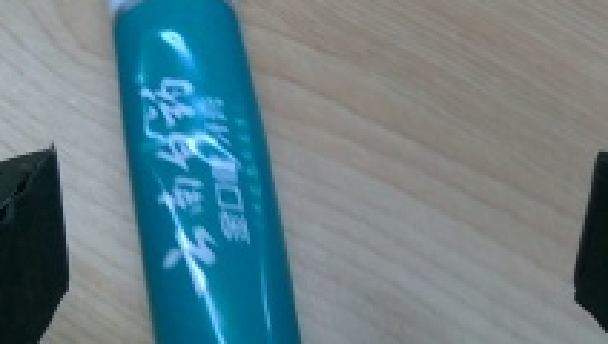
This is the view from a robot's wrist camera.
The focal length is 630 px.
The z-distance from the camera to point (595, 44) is nineteen centimetres.
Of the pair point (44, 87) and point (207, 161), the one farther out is point (44, 87).
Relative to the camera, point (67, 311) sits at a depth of fifteen centimetres.
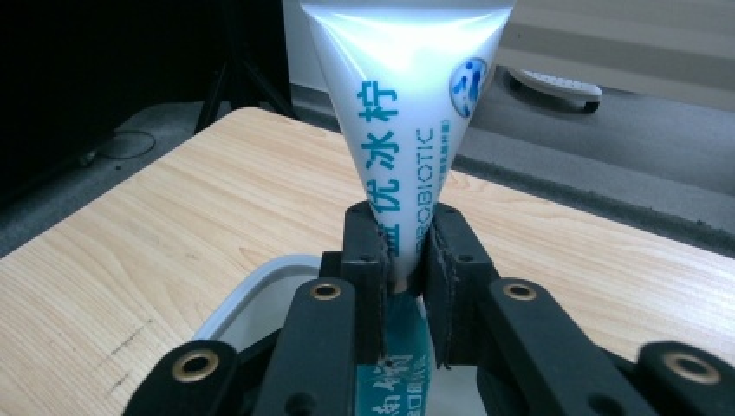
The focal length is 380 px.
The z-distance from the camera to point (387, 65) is seven centimetres.
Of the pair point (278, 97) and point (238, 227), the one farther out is point (278, 97).
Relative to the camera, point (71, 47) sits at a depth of one hundred nine centimetres.
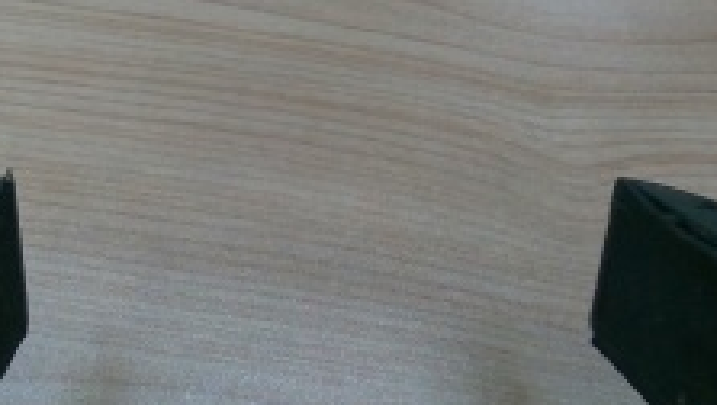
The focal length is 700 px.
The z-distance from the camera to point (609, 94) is sixteen centimetres.
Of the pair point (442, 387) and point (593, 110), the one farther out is point (593, 110).
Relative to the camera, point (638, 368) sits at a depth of nine centimetres.
